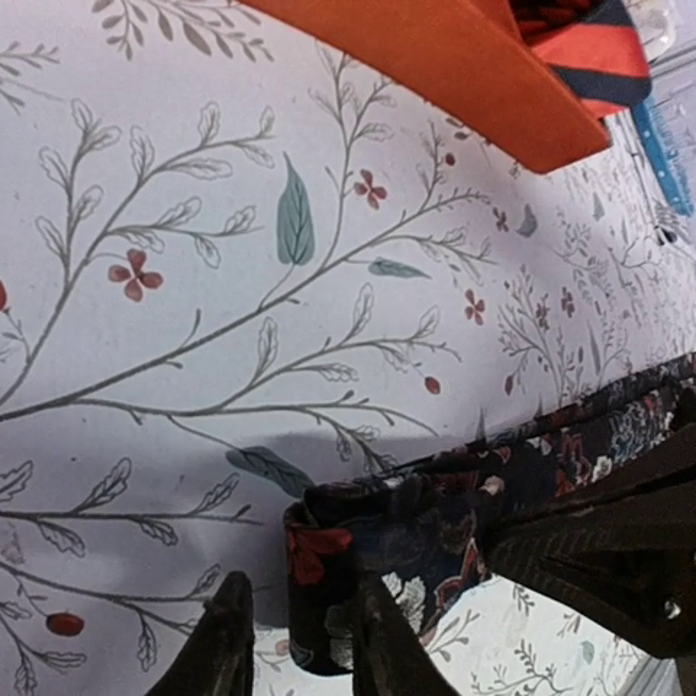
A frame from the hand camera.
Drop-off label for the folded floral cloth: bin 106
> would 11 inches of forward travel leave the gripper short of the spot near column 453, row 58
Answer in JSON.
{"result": false}
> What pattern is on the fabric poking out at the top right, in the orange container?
Red and dark stripes
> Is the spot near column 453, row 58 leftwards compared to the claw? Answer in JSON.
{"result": false}
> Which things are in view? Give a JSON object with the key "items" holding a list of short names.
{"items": ["botanical print surface", "orange container", "red and dark striped fabric", "dark floral fabric", "black gripper", "blue strip-like object"]}
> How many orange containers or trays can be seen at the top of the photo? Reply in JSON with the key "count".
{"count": 1}
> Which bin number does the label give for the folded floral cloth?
The label says the folded floral cloth goes in bin 106.
